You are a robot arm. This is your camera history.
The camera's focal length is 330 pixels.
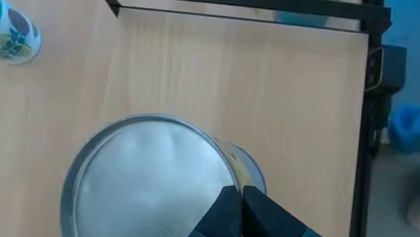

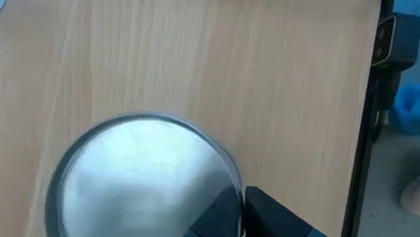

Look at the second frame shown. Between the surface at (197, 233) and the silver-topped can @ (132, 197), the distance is 5.3 cm.
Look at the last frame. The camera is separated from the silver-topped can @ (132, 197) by 11.6 cm.
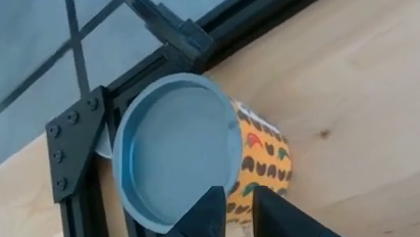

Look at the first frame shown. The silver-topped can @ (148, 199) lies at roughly 11.7 cm from the camera.
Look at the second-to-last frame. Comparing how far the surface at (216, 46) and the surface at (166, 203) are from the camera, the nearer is the surface at (166, 203).
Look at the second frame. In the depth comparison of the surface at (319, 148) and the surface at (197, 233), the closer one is the surface at (197, 233).
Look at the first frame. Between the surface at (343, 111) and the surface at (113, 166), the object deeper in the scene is the surface at (343, 111).
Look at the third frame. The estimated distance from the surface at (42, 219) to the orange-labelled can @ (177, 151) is 17.2 cm.
